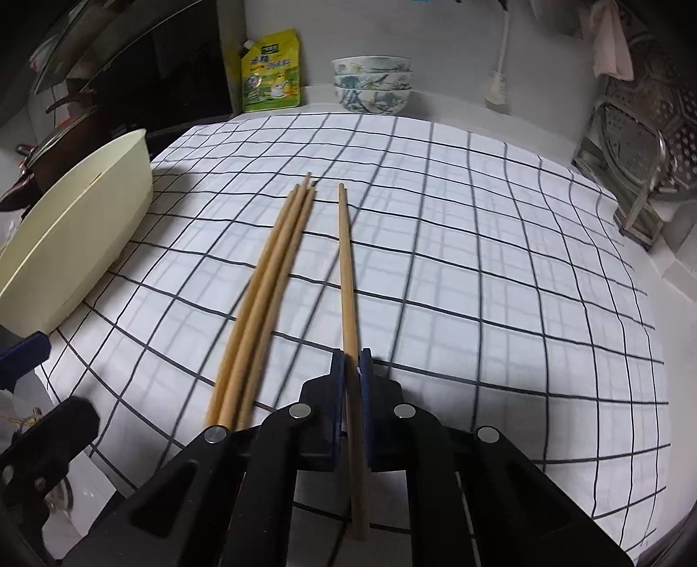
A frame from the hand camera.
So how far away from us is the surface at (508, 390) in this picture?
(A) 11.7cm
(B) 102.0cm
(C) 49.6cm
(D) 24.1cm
(A)
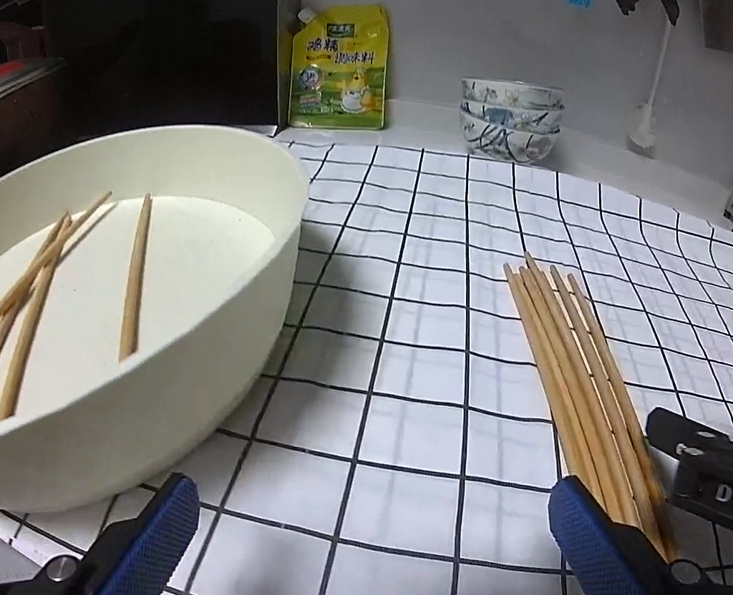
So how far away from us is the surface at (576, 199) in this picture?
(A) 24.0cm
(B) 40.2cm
(B)
